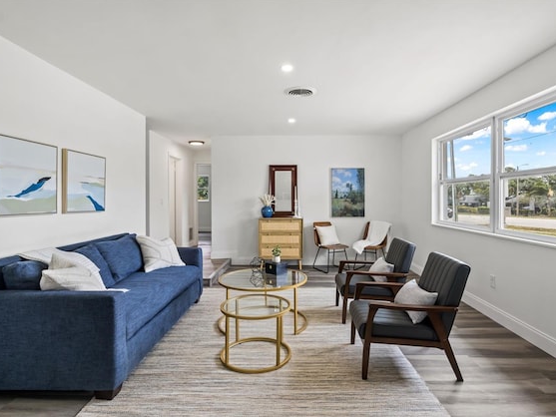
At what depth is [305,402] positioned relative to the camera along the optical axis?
1.97 m

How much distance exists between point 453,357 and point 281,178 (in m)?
4.46

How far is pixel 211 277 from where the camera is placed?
4642 mm

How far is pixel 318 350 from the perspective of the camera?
8.64 ft

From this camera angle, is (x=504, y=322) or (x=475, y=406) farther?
(x=504, y=322)

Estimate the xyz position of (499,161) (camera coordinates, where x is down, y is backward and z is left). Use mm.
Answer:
(-519, -3319, -2426)

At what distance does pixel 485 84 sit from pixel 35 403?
15.5ft

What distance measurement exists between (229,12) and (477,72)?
8.00 feet

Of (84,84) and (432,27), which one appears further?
(84,84)

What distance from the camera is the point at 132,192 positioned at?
4.46 metres

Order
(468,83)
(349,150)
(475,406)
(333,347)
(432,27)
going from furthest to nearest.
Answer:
1. (349,150)
2. (468,83)
3. (333,347)
4. (432,27)
5. (475,406)

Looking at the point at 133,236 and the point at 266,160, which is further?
the point at 266,160

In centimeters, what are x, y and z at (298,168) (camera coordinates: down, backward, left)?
(-79, -611, -42)

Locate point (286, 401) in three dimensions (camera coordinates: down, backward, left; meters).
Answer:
(1.23, -1.98, -0.06)

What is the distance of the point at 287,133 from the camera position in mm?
5911

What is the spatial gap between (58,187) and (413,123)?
4.93m

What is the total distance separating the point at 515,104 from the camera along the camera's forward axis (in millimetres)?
2954

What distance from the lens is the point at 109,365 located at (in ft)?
6.55

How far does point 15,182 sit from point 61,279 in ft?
3.41

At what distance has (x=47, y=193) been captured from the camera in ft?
9.63

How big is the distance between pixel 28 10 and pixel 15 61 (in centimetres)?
67

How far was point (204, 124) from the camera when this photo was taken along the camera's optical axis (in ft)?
17.2

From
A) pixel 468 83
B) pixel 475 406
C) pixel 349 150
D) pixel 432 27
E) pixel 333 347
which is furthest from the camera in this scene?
pixel 349 150
